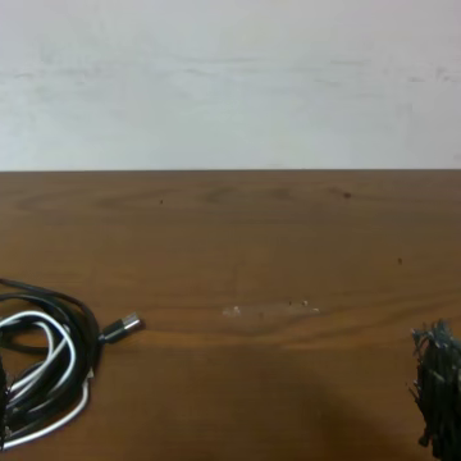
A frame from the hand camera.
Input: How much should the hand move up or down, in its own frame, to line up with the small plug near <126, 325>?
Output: 13.6 centimeters down.
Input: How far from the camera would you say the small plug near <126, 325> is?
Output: 32.9 centimeters.
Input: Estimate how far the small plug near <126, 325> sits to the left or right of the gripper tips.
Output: 6.3 centimeters left.
